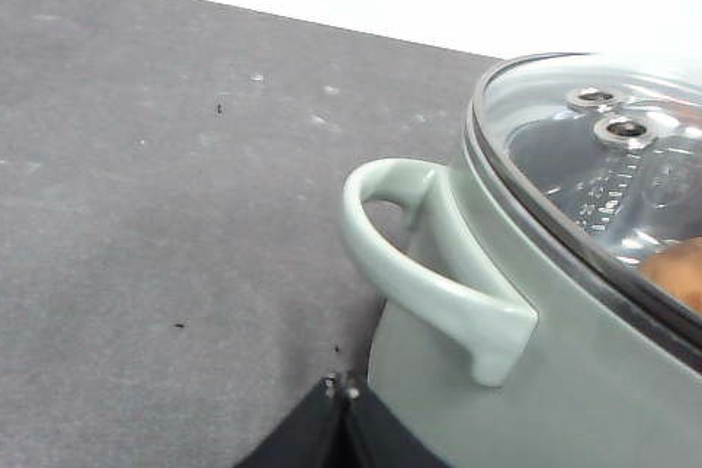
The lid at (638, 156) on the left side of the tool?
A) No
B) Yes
A) No
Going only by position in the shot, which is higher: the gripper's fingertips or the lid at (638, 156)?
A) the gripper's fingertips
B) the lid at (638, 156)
B) the lid at (638, 156)
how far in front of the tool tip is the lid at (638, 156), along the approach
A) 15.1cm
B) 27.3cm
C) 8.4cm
A) 15.1cm
